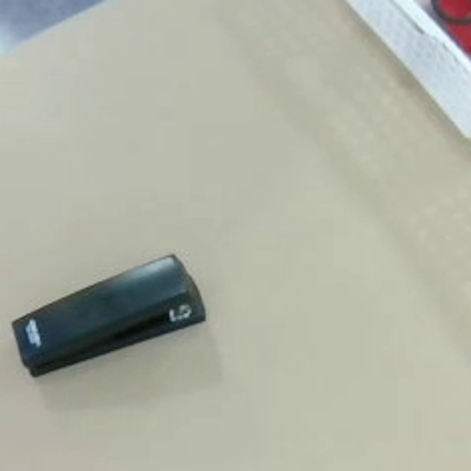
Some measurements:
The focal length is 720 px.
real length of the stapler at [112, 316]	0.115 m
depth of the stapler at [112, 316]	0.430 m
